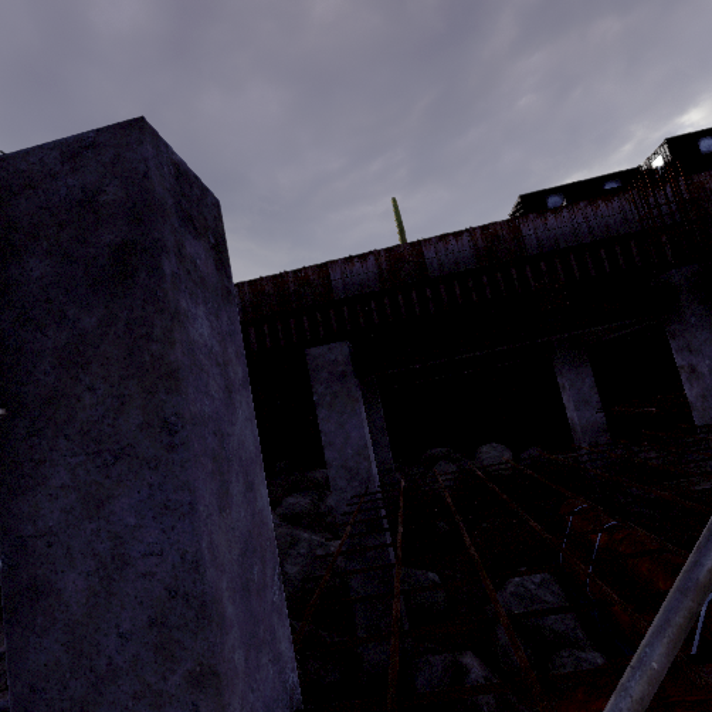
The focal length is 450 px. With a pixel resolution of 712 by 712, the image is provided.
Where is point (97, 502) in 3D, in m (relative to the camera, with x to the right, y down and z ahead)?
(-0.73, 0.41, 1.27)

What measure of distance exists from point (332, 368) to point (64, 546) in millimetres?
5081

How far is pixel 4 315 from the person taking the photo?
137 centimetres

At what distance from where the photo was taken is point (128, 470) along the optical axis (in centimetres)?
127

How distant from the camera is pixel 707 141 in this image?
67.1ft

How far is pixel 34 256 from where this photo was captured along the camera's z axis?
1.38 metres

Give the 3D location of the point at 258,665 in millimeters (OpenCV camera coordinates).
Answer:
(-305, 954, 1426)

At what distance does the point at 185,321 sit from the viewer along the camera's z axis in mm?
1397

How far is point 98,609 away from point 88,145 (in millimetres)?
1373

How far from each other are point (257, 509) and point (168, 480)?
500 millimetres

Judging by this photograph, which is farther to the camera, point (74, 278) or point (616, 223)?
point (616, 223)

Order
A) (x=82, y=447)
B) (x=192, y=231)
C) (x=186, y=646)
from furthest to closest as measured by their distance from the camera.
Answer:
(x=192, y=231), (x=82, y=447), (x=186, y=646)

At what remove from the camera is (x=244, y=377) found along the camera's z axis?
6.02 ft

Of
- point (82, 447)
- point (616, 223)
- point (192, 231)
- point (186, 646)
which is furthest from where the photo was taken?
point (616, 223)

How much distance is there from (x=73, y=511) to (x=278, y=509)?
1111cm

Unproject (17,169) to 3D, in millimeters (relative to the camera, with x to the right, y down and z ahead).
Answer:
(-1092, -603, 1419)

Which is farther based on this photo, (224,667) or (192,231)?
(192,231)

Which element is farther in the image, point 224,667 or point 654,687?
point 224,667

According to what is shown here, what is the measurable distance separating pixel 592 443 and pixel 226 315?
10.8 metres

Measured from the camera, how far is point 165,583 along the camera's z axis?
123 centimetres

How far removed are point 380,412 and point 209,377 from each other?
9.80 m

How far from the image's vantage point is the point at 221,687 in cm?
119

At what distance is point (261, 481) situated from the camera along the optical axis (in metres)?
1.79
